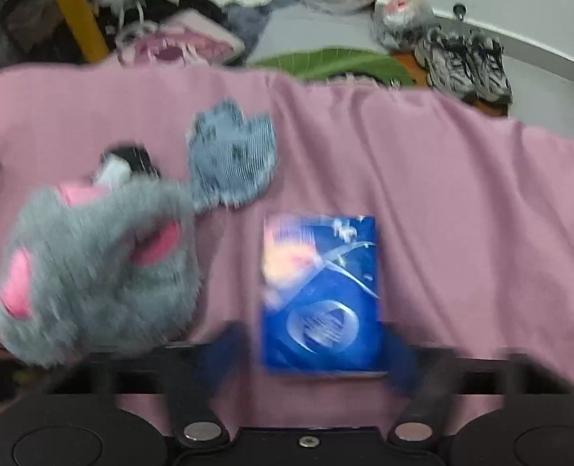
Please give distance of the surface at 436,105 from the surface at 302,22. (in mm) 1028 millimetres
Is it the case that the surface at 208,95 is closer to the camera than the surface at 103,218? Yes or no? No
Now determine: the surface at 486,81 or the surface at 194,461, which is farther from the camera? The surface at 486,81
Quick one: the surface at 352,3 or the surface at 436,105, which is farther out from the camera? The surface at 352,3
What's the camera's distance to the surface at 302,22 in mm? 1041 millimetres
